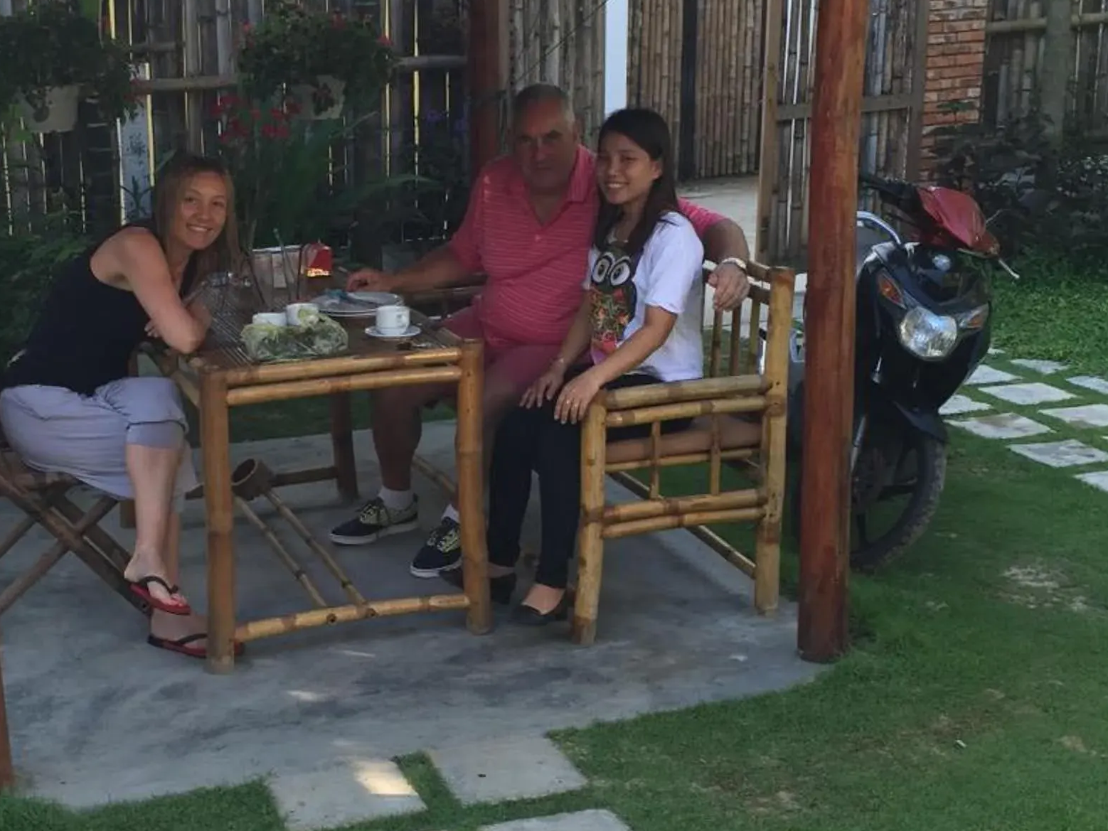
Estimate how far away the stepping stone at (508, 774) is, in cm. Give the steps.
Opposite edges: (440, 778), (571, 762)
Actual size ≈ 29.9 cm
Apparent size = √((571 - 440)² + (778 - 762)²) = 132 px
Focal length ≈ 1620 px
Depth = focal length · actual size / apparent size = 1620 · 29.9 / 132 = 367.0 cm
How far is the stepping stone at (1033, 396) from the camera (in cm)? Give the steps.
Opposite edges: (986, 394), (1070, 391)
Actual size ≈ 34.3 cm
Apparent size = √((1070 - 986)² + (394 - 391)²) = 84 px
Depth = focal length · actual size / apparent size = 1620 · 34.3 / 84 = 661.5 cm
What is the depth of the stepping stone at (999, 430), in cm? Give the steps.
Opposite edges: (951, 426), (1047, 426)
Actual size ≈ 36.6 cm
Apparent size = 1047 - 951 = 96 px
Depth = focal length · actual size / apparent size = 1620 · 36.6 / 96 = 617.6 cm
